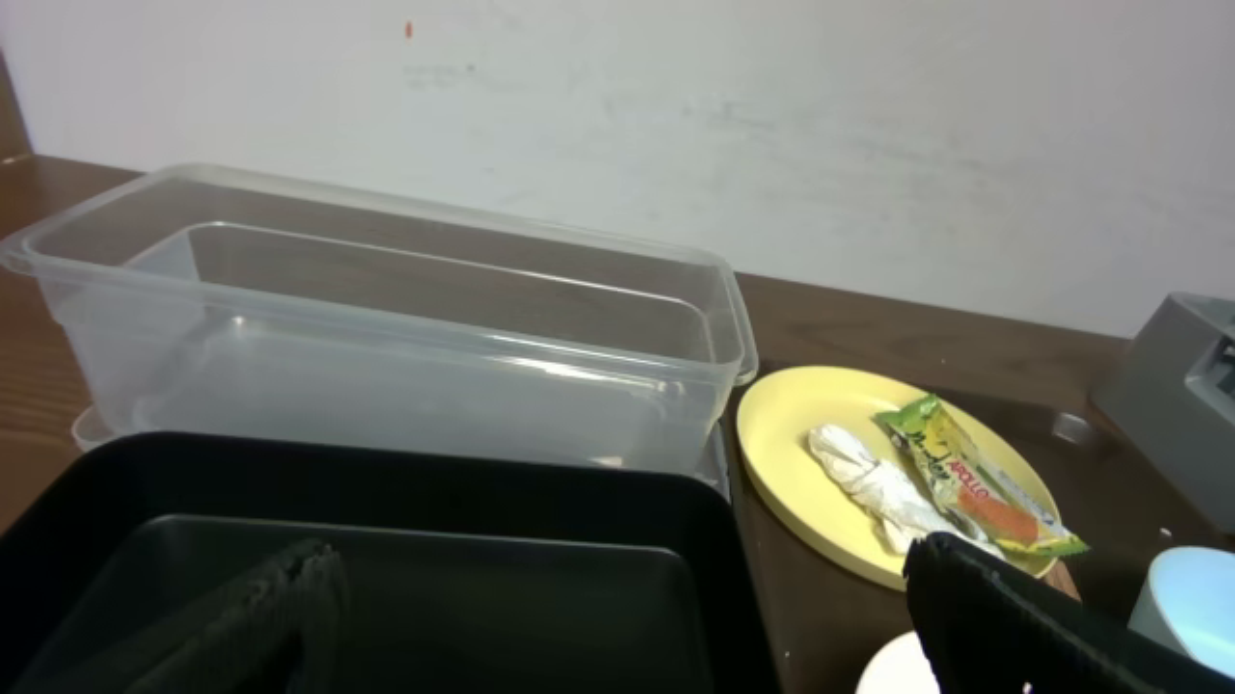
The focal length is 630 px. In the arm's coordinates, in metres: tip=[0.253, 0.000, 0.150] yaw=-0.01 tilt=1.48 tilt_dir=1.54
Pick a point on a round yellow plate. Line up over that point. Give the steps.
Round yellow plate: at (807, 396)
Where the gripper would land: below the picture
Offset right in the picture ≈ 0.154 m
Offset up in the picture ≈ 0.281 m
Picture right, in the arm's axes = (cos(yaw), sin(yaw)) = (cos(-0.01), sin(-0.01)) = (1.000, -0.010)
Picture up, in the arm's axes = (-sin(yaw), cos(yaw)) = (0.010, 1.000)
Move = offset right · picture right + offset up · picture up = 0.154 · (1.000, -0.010) + 0.281 · (0.010, 1.000) = (0.157, 0.279) m
Target = tip + move = (0.253, 0.000) + (0.157, 0.279) = (0.410, 0.279) m
Length of the move = √(0.157² + 0.279²) = 0.320 m
Lined up before the move (within 0.02 m)? 0.320 ≥ 0.02, so no
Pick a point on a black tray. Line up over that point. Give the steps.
Black tray: at (547, 577)
Where the gripper would land: below the picture
Offset right in the picture ≈ -0.003 m
Offset up in the picture ≈ 0.123 m
Picture right, in the arm's axes = (cos(yaw), sin(yaw)) = (cos(-0.01), sin(-0.01)) = (1.000, -0.010)
Picture up, in the arm's axes = (-sin(yaw), cos(yaw)) = (0.010, 1.000)
Move = offset right · picture right + offset up · picture up = -0.003 · (1.000, -0.010) + 0.123 · (0.010, 1.000) = (-0.002, 0.123) m
Target = tip + move = (0.253, 0.000) + (-0.002, 0.123) = (0.251, 0.123) m
Length of the move = √((-0.002)² + 0.123²) = 0.123 m
Lined up before the move (within 0.02 m)? 0.123 ≥ 0.02, so no
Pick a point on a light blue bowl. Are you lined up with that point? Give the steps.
Light blue bowl: at (1185, 604)
Where the gripper would land: below the picture
Offset right in the picture ≈ 0.306 m
Offset up in the picture ≈ 0.131 m
Picture right, in the arm's axes = (cos(yaw), sin(yaw)) = (cos(-0.01), sin(-0.01)) = (1.000, -0.010)
Picture up, in the arm's axes = (-sin(yaw), cos(yaw)) = (0.010, 1.000)
Move = offset right · picture right + offset up · picture up = 0.306 · (1.000, -0.010) + 0.131 · (0.010, 1.000) = (0.307, 0.128) m
Target = tip + move = (0.253, 0.000) + (0.307, 0.128) = (0.560, 0.128) m
Length of the move = √(0.307² + 0.128²) = 0.333 m
Lined up (within 0.02 m)? 0.333 ≥ 0.02, so no
